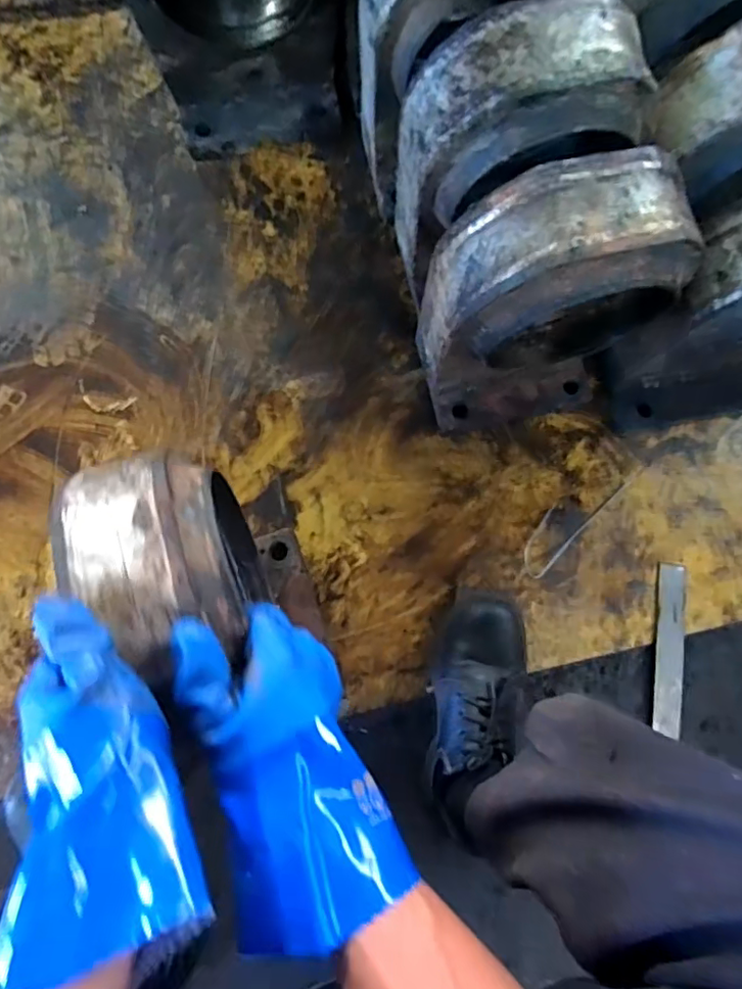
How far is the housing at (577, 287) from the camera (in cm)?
58.9
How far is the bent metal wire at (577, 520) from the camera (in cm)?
73.1
